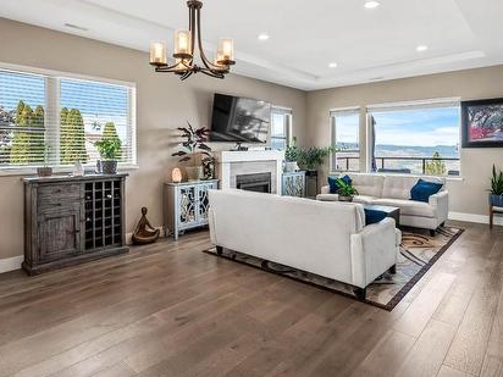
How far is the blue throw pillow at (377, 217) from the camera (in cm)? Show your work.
Edges: (364, 215), (387, 215)
Actual size: about 25.5 cm
Size in the image = 387 - 364 = 23 px
Focal length: about 330 px
Distance from the camera = focal length * actual size / size in the image = 330 * 25.5 / 23 = 365.9 cm
